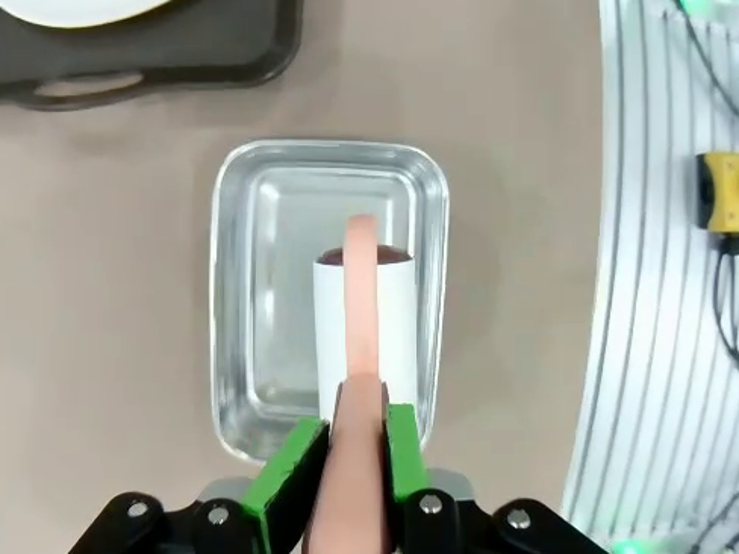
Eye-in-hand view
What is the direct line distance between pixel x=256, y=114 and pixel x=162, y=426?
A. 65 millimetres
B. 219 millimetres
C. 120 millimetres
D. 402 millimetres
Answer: B
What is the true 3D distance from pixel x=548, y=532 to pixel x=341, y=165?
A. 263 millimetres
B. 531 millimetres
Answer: A
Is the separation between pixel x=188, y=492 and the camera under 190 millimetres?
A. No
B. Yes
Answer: A
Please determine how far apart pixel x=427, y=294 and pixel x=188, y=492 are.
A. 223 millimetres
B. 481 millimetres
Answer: A
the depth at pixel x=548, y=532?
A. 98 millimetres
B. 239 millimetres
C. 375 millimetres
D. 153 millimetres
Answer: A
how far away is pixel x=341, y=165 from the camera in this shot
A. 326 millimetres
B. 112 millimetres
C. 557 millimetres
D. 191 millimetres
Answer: A
